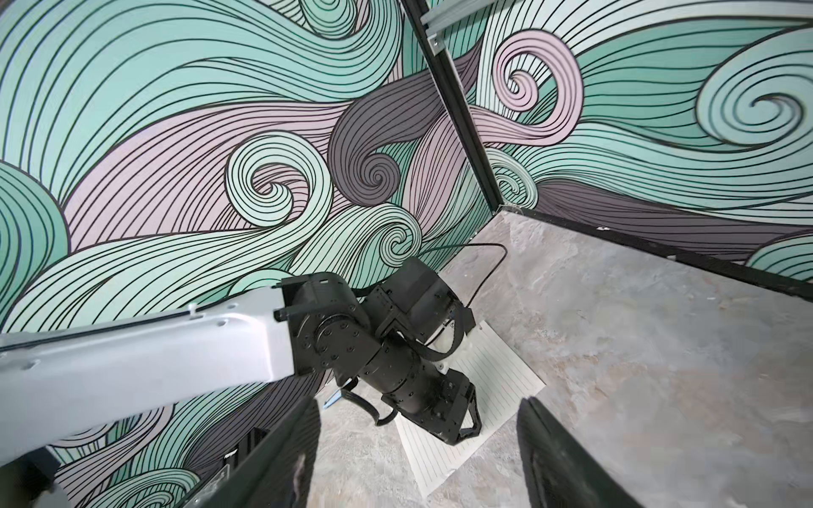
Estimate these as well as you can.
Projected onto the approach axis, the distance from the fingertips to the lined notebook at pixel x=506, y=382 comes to 9 inches.
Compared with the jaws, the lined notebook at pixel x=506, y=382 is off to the right.
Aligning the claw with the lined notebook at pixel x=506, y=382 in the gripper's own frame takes 5 inches right and 10 inches down.
